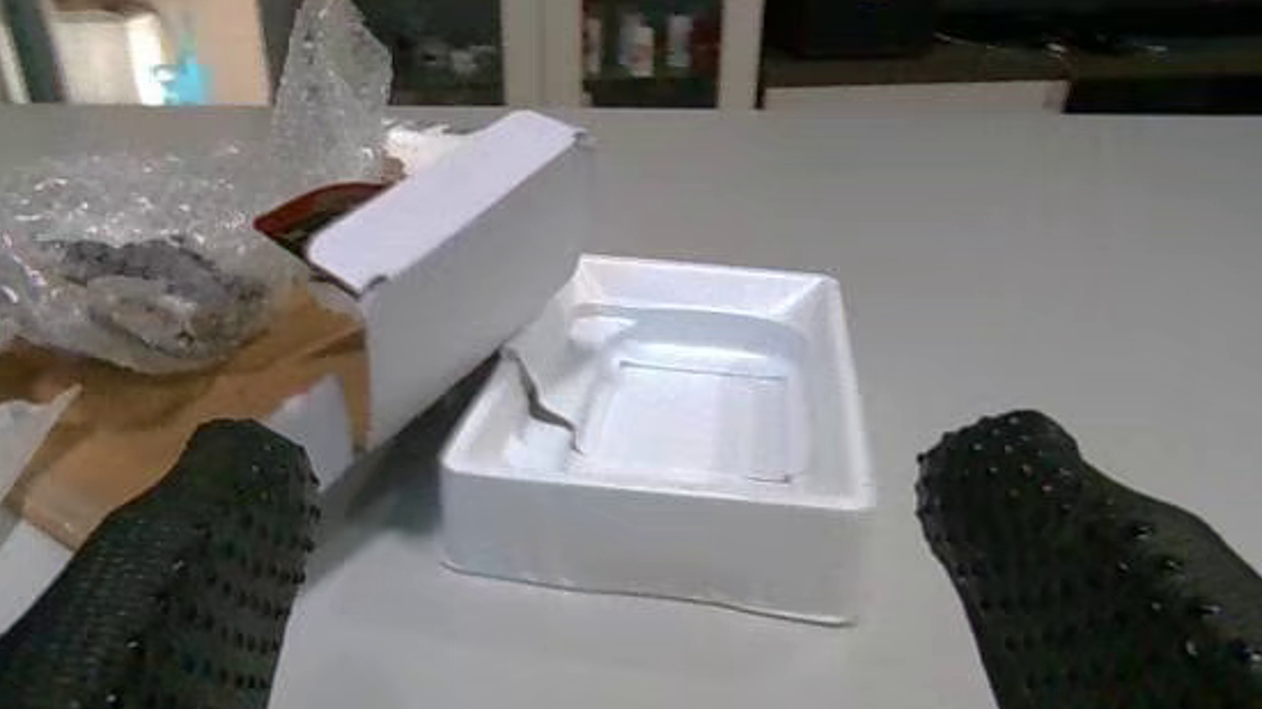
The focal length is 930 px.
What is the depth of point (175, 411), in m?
0.295
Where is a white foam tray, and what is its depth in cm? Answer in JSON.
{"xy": [659, 441], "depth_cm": 27.7}
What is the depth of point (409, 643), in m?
0.204
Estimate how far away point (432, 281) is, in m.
0.215
